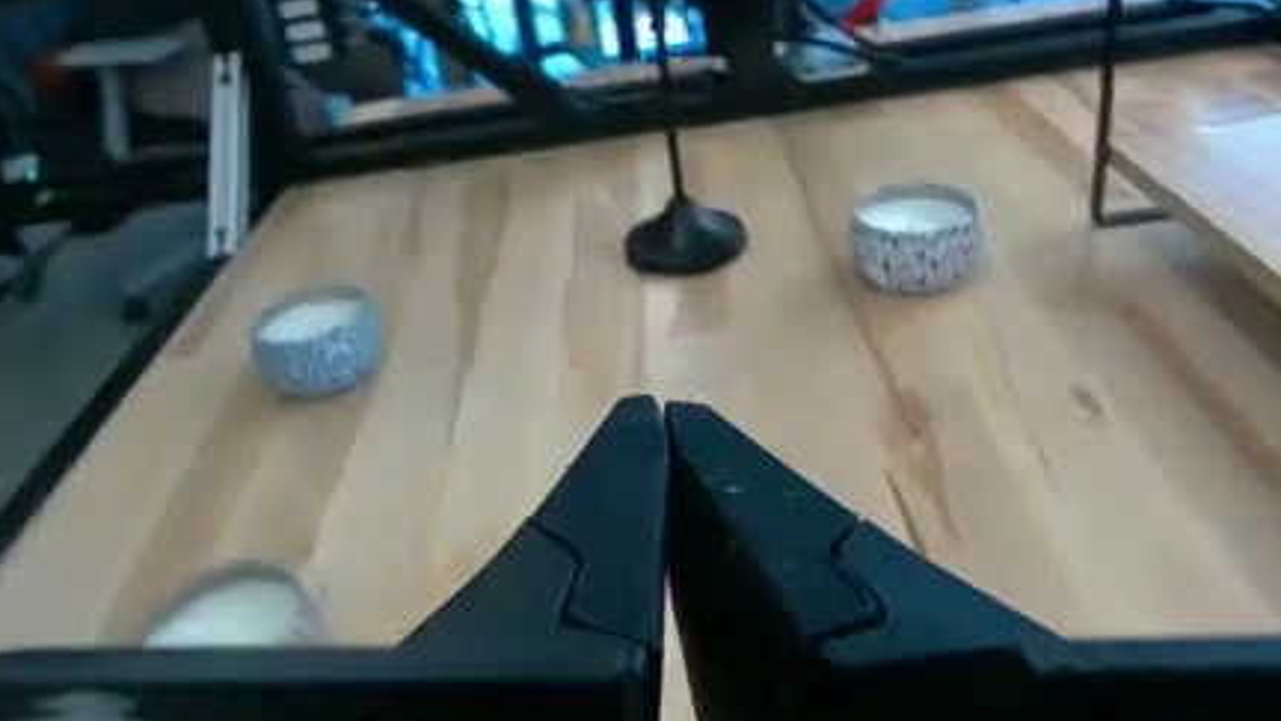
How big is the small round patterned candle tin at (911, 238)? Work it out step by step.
True span ≈ 5.7 cm
Opposite edges: (855, 238), (980, 238)
Span in the image = 980 - 855 = 125 px
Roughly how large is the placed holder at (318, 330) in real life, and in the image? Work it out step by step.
True span ≈ 6.0 cm
Opposite edges: (253, 342), (381, 342)
Span in the image = 381 - 253 = 128 px
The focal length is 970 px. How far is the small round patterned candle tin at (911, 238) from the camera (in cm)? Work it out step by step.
Distance = focal length * true span / span in the image = 970 * 5.7 / 125 = 44.2 cm
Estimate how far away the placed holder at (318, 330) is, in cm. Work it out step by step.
Distance = focal length * true span / span in the image = 970 * 6.0 / 128 = 45.5 cm
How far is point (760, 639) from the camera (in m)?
0.07
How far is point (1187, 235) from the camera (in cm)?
47.0
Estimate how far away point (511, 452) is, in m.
0.41
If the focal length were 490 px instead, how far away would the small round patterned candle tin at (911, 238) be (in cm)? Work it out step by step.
Distance = focal length * true span / span in the image = 490 * 5.7 / 125 = 22.3 cm
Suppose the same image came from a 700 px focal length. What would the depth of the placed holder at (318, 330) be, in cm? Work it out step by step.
Distance = focal length * true span / span in the image = 700 * 6.0 / 128 = 32.8 cm
